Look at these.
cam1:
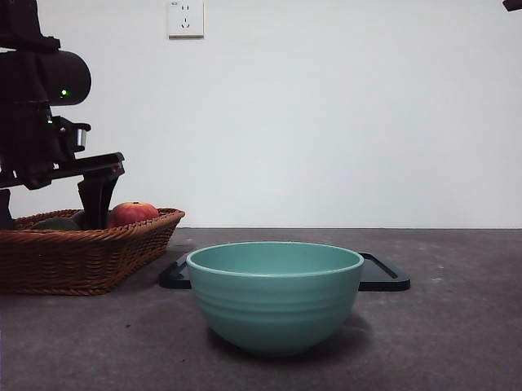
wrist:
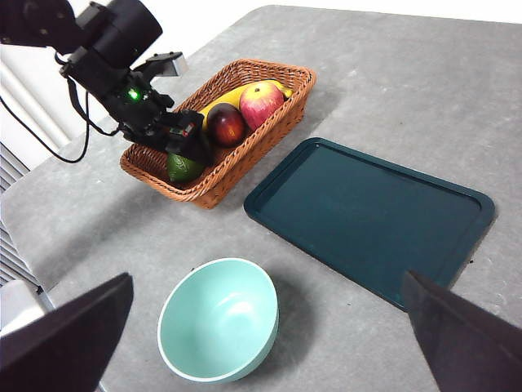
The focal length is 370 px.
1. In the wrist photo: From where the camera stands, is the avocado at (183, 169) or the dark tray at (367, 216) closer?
The dark tray
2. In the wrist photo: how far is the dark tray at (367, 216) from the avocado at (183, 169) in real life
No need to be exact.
27 centimeters
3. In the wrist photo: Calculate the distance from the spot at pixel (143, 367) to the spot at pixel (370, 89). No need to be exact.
51 centimeters
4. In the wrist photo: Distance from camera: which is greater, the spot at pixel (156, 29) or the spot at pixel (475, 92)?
The spot at pixel (475, 92)
